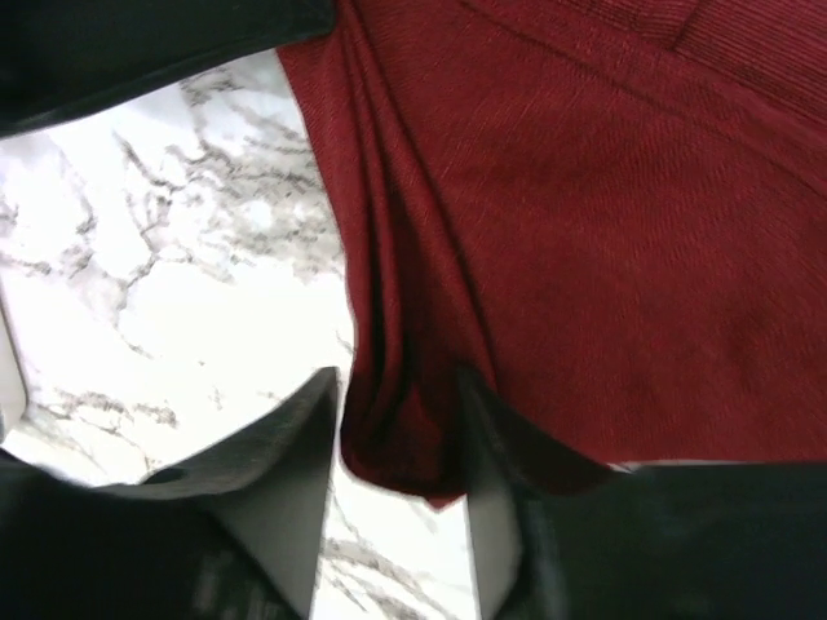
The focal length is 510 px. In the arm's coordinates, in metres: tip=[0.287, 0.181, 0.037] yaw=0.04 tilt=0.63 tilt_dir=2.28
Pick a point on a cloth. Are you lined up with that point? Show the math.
Cloth: pixel (578, 186)
Going straight down, the gripper lands at: (406, 369)
Gap right in the picture ≈ 0.043 m
Gap up in the picture ≈ 0.055 m
Picture right, in the arm's axes = (cos(yaw), sin(yaw)) = (cos(0.04), sin(0.04)) = (0.999, 0.040)
Picture up, in the arm's axes = (-sin(yaw), cos(yaw)) = (-0.040, 0.999)
Move = gap right · picture right + gap up · picture up = 0.043 · (0.999, 0.040) + 0.055 · (-0.040, 0.999) = (0.041, 0.057) m
Goal = tip + move = (0.287, 0.181) + (0.041, 0.057) = (0.328, 0.238) m
Distance to move = √(0.041² + 0.057²) = 0.070 m
Lined up (within 0.02 m)? 0.070 ≥ 0.02, so no
